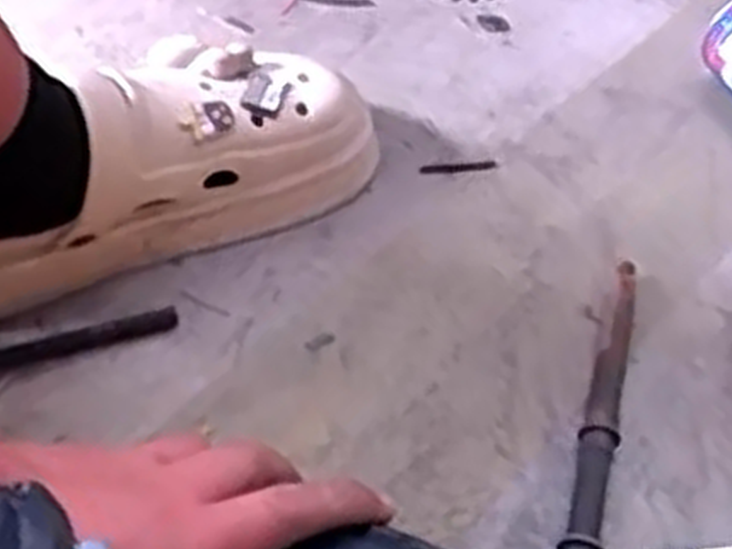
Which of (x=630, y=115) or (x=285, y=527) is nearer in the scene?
(x=285, y=527)

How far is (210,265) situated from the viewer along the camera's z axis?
727 millimetres

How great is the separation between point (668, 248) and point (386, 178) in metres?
0.177

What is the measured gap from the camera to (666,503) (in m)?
0.613

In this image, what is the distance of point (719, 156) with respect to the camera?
781 millimetres

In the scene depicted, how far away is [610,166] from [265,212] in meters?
0.218

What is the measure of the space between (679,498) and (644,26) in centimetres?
40.0

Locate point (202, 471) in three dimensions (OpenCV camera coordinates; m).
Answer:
(-0.058, 0.070, 0.461)

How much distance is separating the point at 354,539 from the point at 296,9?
51.7cm

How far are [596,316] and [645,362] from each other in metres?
0.038

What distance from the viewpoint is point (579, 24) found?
88.4cm

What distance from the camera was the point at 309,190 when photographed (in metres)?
0.734

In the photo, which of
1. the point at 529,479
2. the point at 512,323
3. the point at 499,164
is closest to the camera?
the point at 529,479

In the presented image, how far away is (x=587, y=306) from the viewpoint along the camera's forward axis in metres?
0.696

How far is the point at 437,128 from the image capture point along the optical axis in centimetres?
80.0

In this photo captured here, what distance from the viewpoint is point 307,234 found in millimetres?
746

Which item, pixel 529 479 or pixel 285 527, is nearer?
pixel 285 527

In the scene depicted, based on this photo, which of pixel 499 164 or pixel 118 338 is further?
pixel 499 164

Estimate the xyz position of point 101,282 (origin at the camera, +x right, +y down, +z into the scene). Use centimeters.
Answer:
(-14.3, 0.4, 70.7)

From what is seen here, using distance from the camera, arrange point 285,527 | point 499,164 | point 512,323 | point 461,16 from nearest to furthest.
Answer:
1. point 285,527
2. point 512,323
3. point 499,164
4. point 461,16

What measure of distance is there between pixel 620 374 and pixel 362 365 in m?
0.137

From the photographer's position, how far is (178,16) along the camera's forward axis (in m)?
0.876

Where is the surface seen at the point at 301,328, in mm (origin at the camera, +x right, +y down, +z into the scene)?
(-35, 29, 693)
